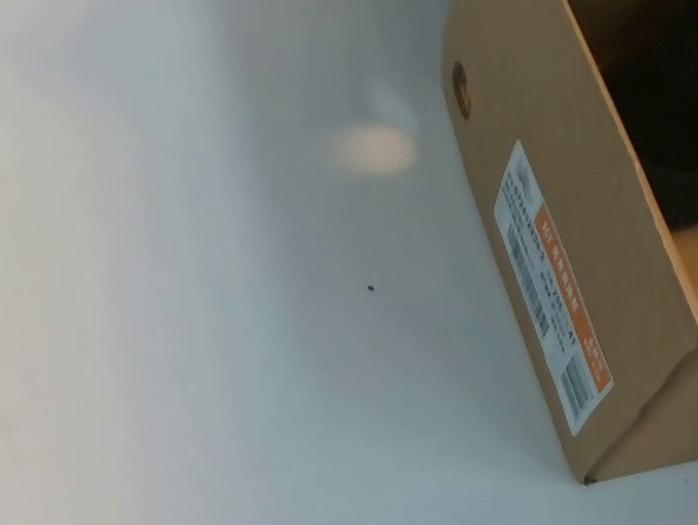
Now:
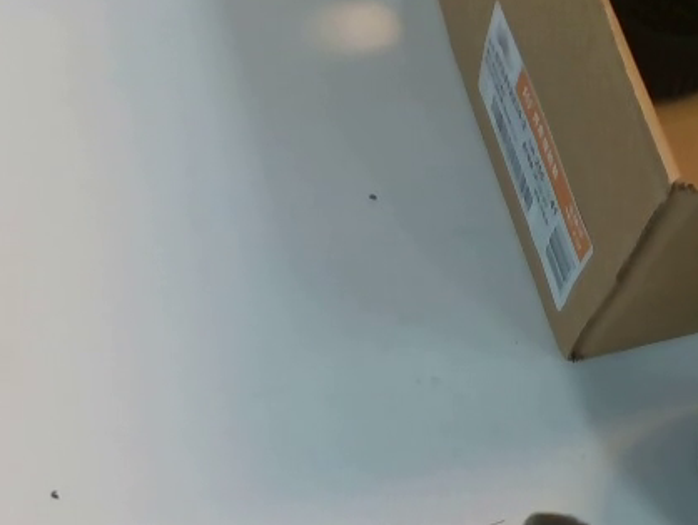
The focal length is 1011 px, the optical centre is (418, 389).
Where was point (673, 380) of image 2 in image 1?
[683, 505]
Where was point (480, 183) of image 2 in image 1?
[493, 304]
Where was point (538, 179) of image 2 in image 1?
[556, 309]
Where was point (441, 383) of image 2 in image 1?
[456, 504]
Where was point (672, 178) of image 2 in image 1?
out of view
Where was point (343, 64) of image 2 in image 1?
[361, 186]
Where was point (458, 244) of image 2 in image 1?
[472, 365]
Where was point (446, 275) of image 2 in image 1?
[461, 395]
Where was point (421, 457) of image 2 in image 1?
out of view
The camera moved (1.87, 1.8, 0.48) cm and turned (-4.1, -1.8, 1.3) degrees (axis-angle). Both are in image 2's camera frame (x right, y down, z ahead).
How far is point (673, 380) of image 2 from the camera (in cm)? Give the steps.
Same point in image 1: (683, 505)
Lens distortion: small
Without the rotation = (683, 505) rotated by (4.1, 1.8, -1.3) degrees = (717, 426)
Shift in y = 426 - 380 = 46 px
Pixels from centre = 426 - 389 = 37 px
Depth = (focal length * move down - pixels from centre * move ahead) / shift = (1011 * 1.8 - 37 * 0.48) / 46 = (1819.8 - 17.76) / 46 = 1802.04 / 46 = 39.2 cm
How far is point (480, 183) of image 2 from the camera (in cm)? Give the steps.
Same point in image 1: (493, 304)
Lens distortion: small
Without the rotation = (493, 304) rotated by (4.1, 1.8, -1.3) degrees = (523, 228)
Shift in y = 228 - 183 = 45 px
Pixels from centre = 228 - 389 = -161 px
Depth = (focal length * move down - pixels from centre * move ahead) / shift = (1011 * 1.8 - (-161) * 0.48) / 45 = (1819.8 - (-77.28)) / 45 = 1897.08 / 45 = 42.2 cm
